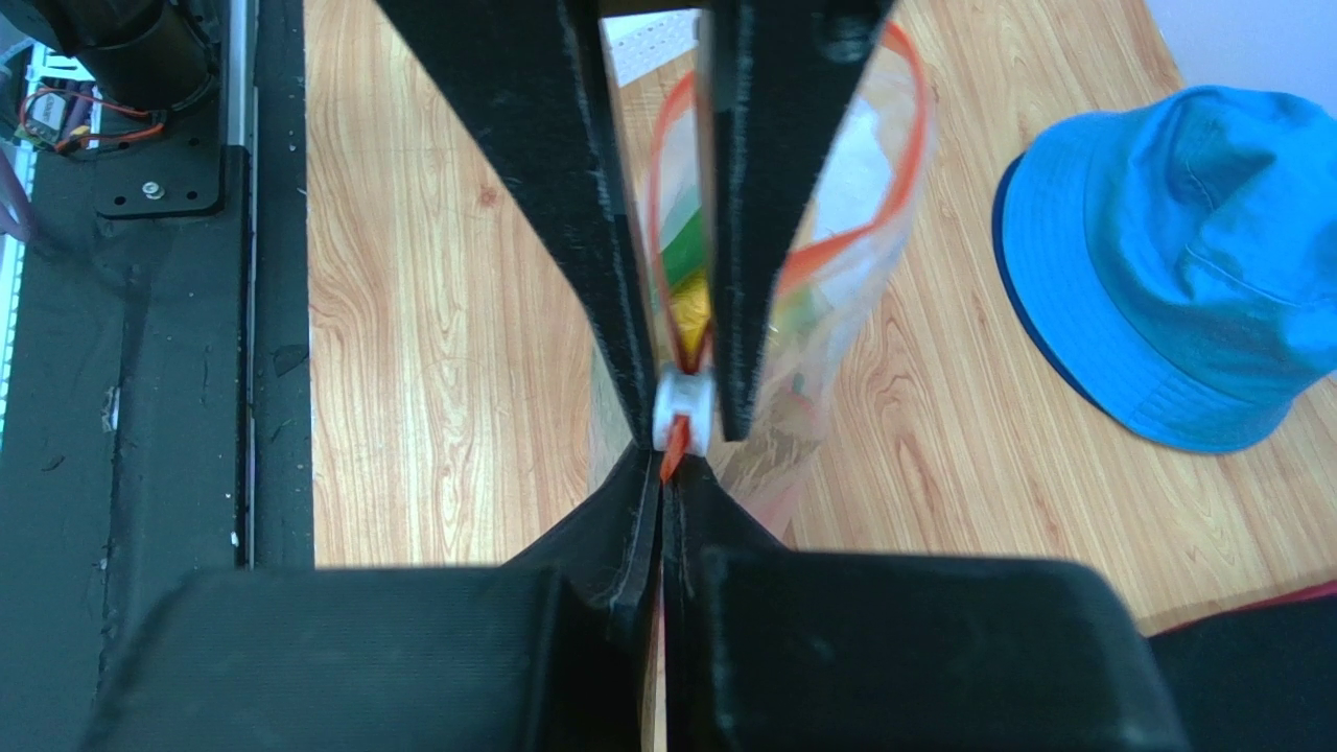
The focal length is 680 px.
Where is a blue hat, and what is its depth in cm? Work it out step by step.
Location: (1167, 205)
Edges: (1166, 99), (1166, 443)
Apparent span = 443 − 99 = 344 px
Actual span ≈ 22.5 cm
Distance = focal length × actual span ÷ apparent span = 680 × 22.5 ÷ 344 = 44.5 cm
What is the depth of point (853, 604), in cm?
3.3
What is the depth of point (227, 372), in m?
0.392
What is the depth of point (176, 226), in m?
0.416
